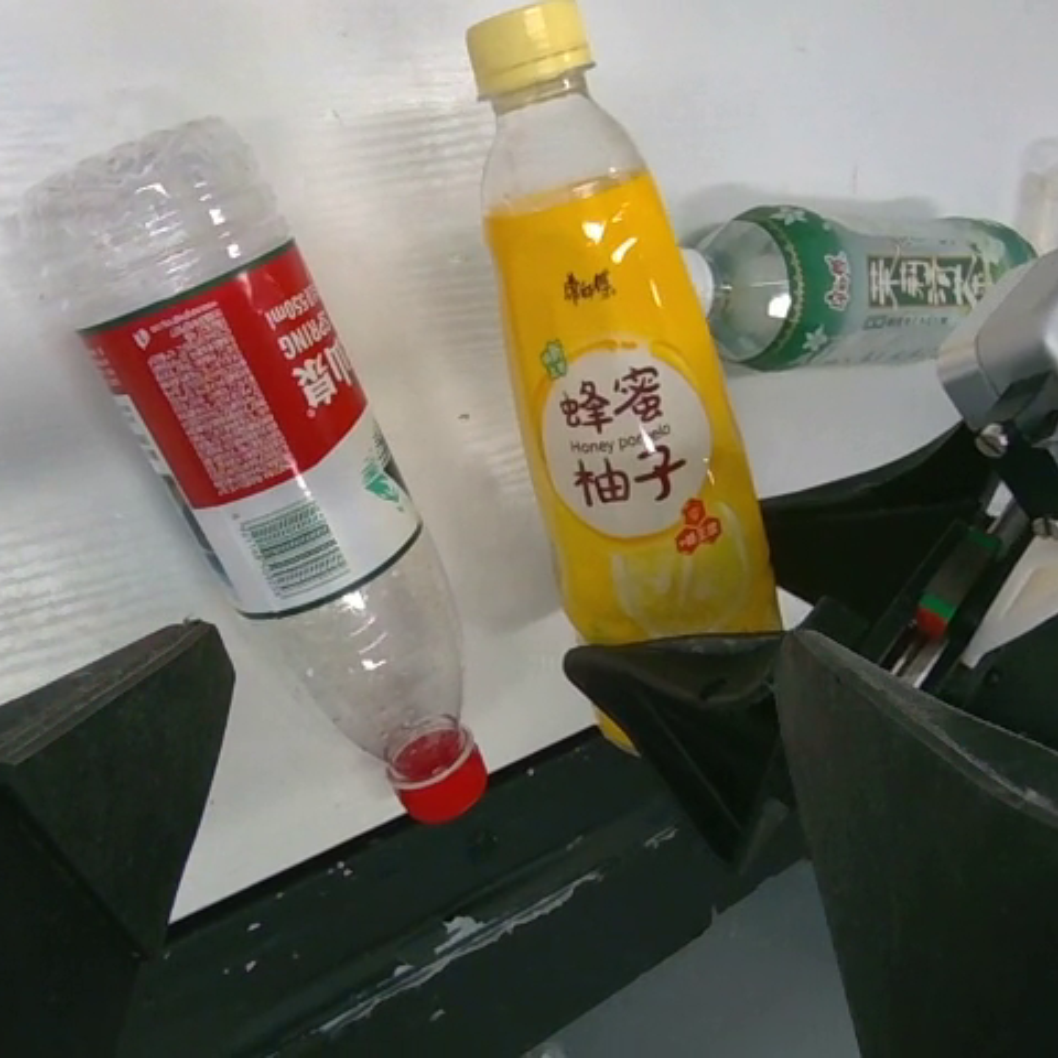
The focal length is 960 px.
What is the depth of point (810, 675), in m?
0.133
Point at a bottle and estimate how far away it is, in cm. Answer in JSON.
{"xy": [155, 230], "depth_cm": 22.7}
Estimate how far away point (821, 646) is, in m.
0.131
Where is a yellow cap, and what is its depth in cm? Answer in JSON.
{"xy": [525, 45], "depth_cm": 23.5}
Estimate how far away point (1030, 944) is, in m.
0.074
